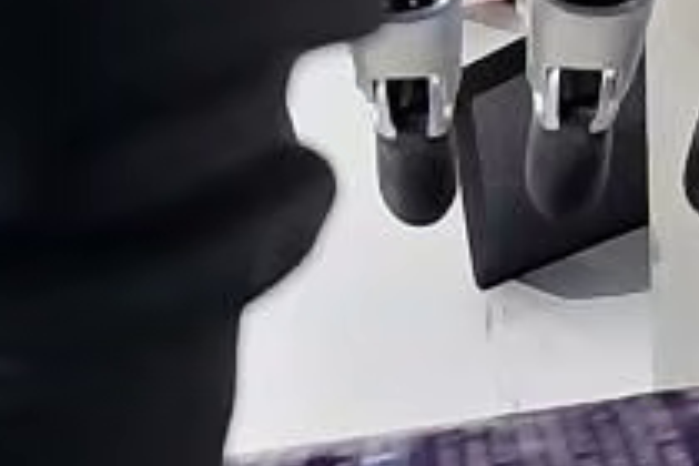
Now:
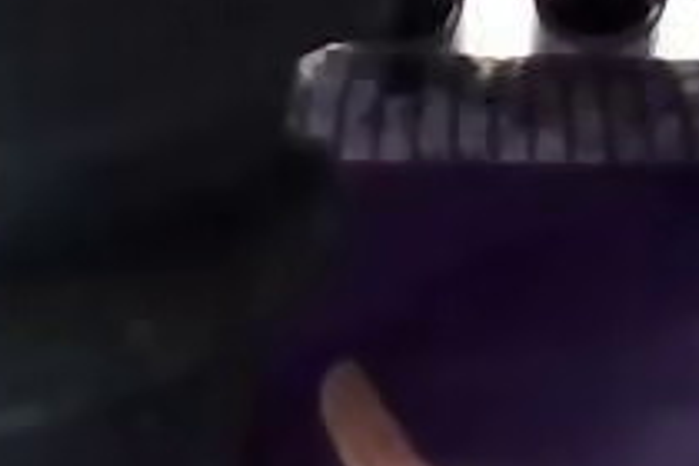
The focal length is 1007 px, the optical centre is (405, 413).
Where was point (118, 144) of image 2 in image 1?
on the gripper
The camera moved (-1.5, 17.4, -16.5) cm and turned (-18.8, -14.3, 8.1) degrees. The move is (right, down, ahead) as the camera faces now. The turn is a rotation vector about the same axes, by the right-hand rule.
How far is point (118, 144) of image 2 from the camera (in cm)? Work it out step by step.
Match in image 1: it moves with the camera, so can't triangulate
Depth: about 5.0 cm
